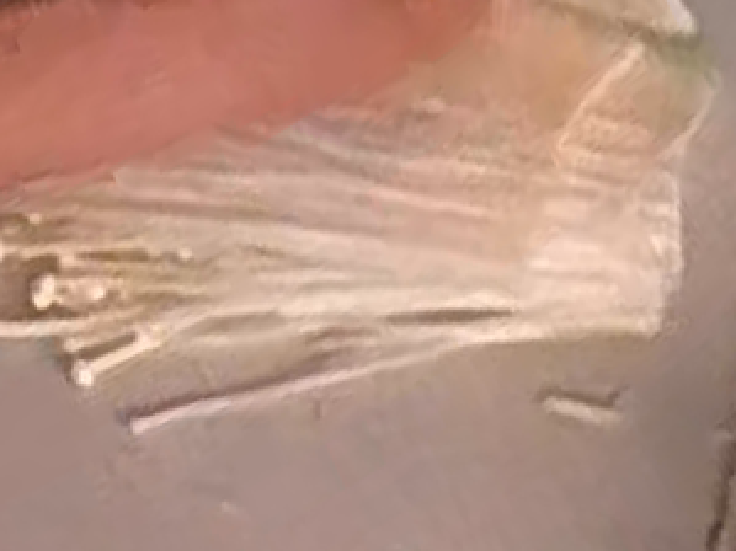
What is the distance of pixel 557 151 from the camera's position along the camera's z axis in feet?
1.314

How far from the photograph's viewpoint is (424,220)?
40.6cm

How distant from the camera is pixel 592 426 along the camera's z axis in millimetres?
397

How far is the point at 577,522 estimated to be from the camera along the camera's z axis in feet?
1.274

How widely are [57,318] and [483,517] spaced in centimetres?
10.1

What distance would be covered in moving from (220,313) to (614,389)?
8.6 cm

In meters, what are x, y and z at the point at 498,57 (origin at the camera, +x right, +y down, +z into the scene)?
(0.027, -0.045, 0.388)

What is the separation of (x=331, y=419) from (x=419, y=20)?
0.288ft

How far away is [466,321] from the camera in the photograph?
1.330 feet

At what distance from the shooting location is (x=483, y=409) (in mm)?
399

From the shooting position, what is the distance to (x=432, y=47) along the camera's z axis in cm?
38.3

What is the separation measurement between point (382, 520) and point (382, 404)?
2.5 centimetres

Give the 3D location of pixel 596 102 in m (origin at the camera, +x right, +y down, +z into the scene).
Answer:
(0.048, -0.037, 0.403)

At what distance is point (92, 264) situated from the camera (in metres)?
0.409

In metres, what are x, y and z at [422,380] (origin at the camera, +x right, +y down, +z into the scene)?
(0.011, 0.022, 0.403)

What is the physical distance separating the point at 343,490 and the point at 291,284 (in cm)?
4.7

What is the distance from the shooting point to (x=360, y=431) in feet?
1.313

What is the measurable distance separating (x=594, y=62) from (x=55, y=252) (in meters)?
0.123
